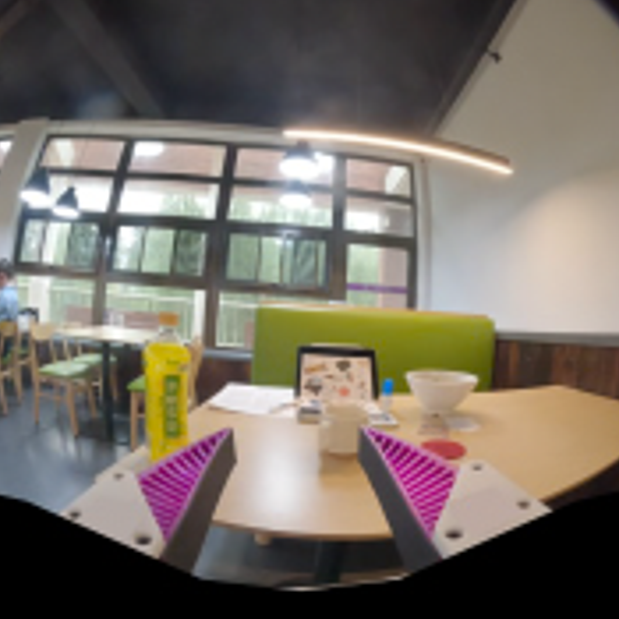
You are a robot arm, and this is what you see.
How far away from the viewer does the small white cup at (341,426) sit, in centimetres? 48.1 centimetres
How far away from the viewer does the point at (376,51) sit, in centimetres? 194.3 centimetres
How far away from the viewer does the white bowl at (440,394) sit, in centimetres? 70.8 centimetres
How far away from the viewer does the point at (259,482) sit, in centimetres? 38.9 centimetres
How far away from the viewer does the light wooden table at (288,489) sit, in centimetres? 37.5 centimetres
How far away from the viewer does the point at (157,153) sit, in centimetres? 313.8 centimetres
